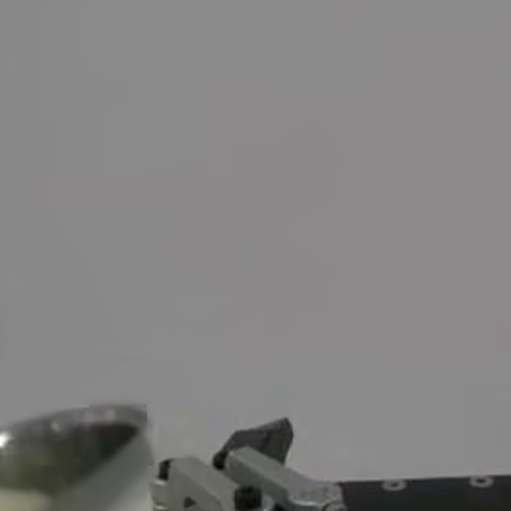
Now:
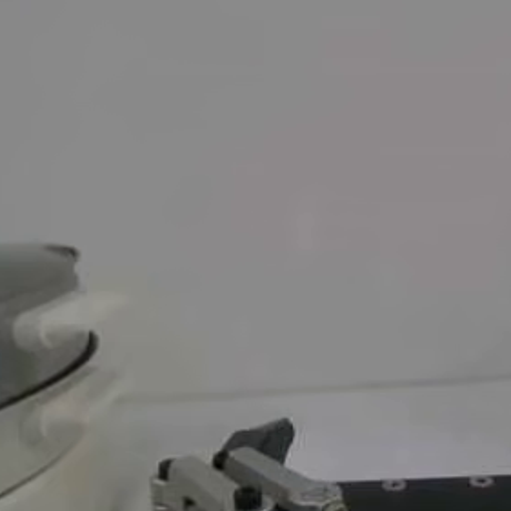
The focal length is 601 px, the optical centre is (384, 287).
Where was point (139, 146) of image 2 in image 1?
[201, 263]
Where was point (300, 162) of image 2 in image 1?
[383, 246]
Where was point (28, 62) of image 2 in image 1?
[72, 196]
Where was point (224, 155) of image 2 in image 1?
[296, 255]
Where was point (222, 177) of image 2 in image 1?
[298, 280]
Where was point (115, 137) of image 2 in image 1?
[174, 258]
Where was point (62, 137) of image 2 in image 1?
[119, 269]
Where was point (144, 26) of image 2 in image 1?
[188, 131]
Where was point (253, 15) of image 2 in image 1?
[304, 94]
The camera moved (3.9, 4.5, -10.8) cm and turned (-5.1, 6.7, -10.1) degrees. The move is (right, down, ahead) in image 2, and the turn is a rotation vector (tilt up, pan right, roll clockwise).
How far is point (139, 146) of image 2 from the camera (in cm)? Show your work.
Same point in image 1: (201, 263)
Lens distortion: small
Without the rotation = (201, 263) rotated by (5.1, -6.7, 10.1) degrees = (131, 167)
Parallax in y = 167 - 146 = 21 px
Pixels from centre = 167 - 287 = -120 px
Depth = (focal length * move down - pixels from centre * move ahead) / parallax = (601 * 4.5 - (-120) * (-10.8)) / 21 = (2704.5 - 1296) / 21 = 1408.5 / 21 = 67.1 cm
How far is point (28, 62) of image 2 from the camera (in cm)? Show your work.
Same point in image 1: (72, 196)
Lens distortion: too large to triangulate
Depth: about 64.3 cm
